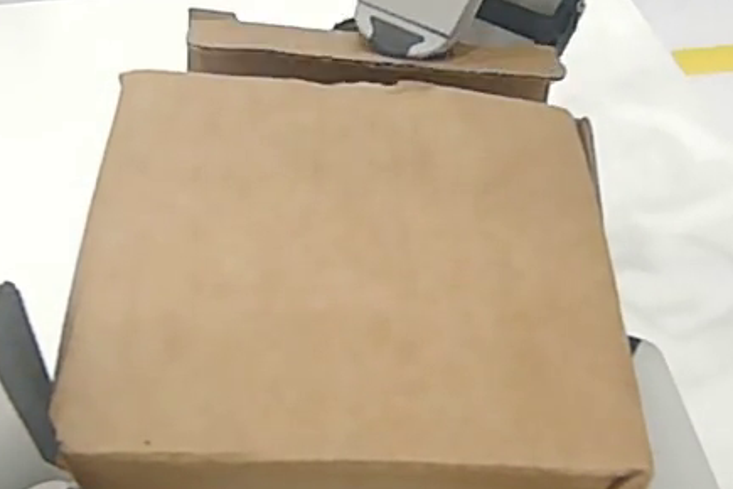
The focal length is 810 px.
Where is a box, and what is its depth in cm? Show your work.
Pixel: (351, 395)
Edges: (66, 329), (638, 393)
Span in pixels = sqrt((638 - 66)^2 + (393 - 329)^2) = 576 px
True span ≈ 7.3 cm
Depth = focal length * true span / span in pixels = 810 * 7.3 / 576 = 10.3 cm
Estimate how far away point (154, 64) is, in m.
0.56
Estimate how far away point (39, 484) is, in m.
0.09
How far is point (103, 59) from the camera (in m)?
0.56
